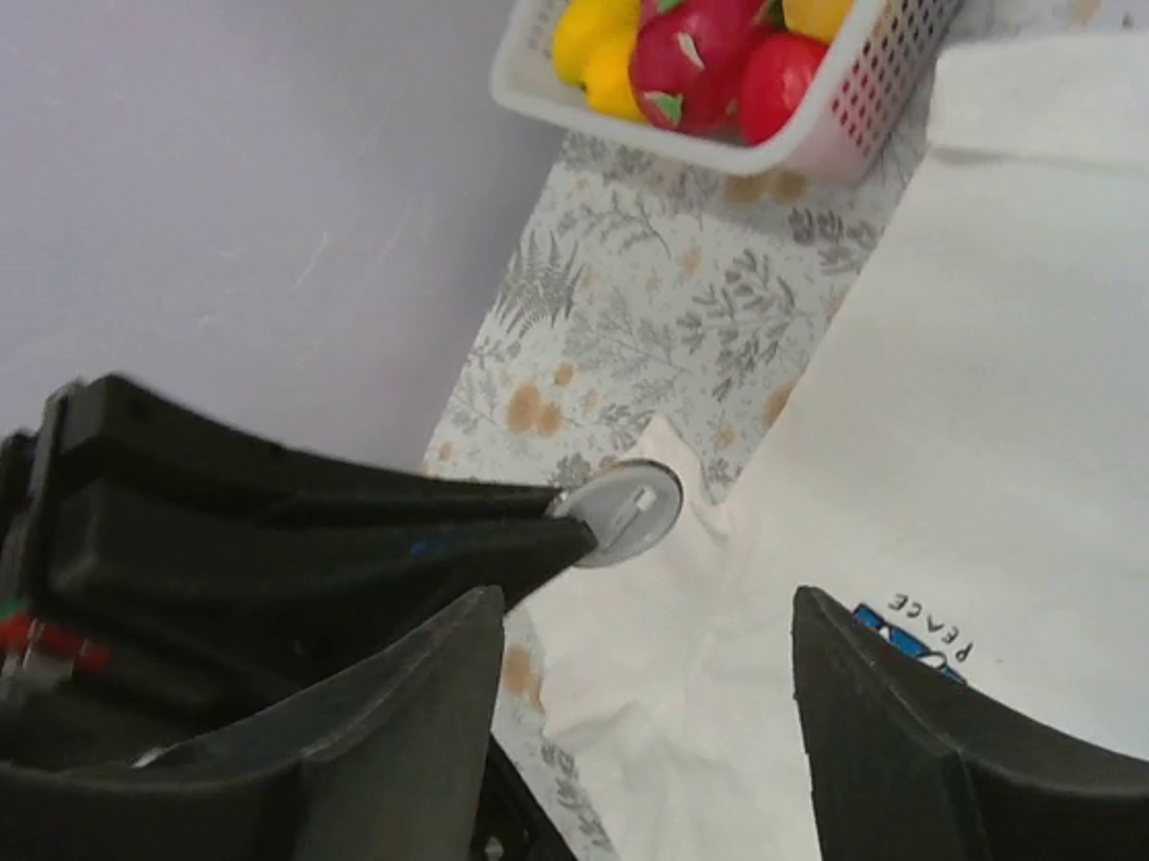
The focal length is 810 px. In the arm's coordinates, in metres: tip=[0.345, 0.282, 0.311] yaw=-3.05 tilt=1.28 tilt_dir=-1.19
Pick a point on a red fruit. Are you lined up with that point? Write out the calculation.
Red fruit: at (697, 42)
Spot straight below the gripper: (1106, 687)
Error right in the image ≈ -0.134 m
Error up in the image ≈ 0.366 m
Image right, in the arm's axes = (cos(yaw), sin(yaw)) = (cos(-3.05), sin(-3.05)) = (-0.996, -0.091)
Image up, in the arm's axes = (-sin(yaw), cos(yaw)) = (0.091, -0.996)
Move = error right · image right + error up · image up = -0.134 · (-0.996, -0.091) + 0.366 · (0.091, -0.996) = (0.167, -0.352) m
New position = tip + move = (0.345, 0.282) + (0.167, -0.352) = (0.512, -0.070) m
Distance to move = √(0.167² + (-0.352)²) = 0.390 m
Lined up (within 0.02 m)? 0.390 ≥ 0.02, so no
